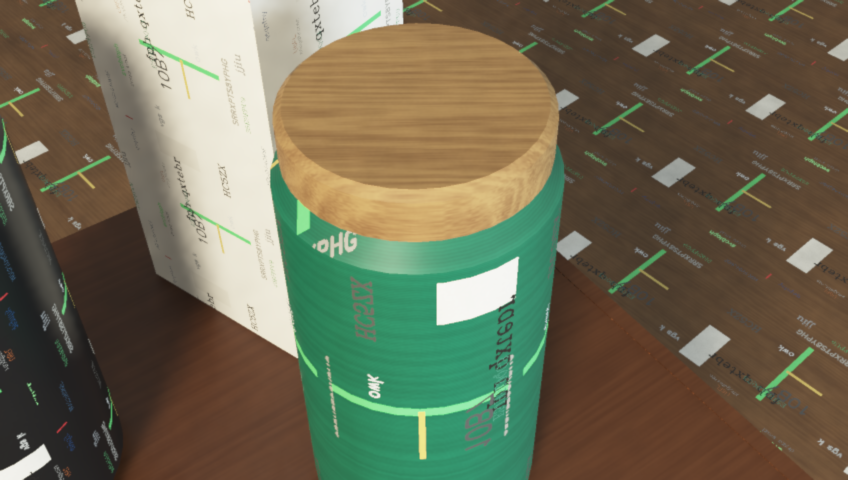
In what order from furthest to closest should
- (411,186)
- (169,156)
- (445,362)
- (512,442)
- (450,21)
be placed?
(450,21) → (169,156) → (512,442) → (445,362) → (411,186)

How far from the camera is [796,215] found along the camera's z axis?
1087mm

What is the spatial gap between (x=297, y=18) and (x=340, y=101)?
0.06m

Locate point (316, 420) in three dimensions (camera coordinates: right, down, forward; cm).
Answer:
(-3.0, 5.0, 27.9)

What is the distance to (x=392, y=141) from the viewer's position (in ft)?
0.70

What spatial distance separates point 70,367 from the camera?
10.95 inches

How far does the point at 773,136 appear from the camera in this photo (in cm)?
118.1

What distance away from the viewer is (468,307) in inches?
8.80

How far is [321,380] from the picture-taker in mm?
257

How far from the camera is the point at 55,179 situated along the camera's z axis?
45.02 inches

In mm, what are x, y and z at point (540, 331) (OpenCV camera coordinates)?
(30, 23, 256)

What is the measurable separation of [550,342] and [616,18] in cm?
107.7

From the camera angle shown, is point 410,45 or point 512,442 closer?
point 410,45

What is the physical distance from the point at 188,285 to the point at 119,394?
0.05 m

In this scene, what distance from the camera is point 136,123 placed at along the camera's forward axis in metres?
0.32

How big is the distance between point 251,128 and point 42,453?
0.350 ft

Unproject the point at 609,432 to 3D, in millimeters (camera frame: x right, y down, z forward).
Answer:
(61, 64, 332)

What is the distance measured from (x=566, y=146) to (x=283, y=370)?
86.3cm

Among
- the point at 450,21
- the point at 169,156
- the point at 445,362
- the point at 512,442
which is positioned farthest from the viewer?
the point at 450,21

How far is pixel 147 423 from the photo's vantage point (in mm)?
337

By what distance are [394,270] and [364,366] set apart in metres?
0.04

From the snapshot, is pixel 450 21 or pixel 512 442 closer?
pixel 512 442
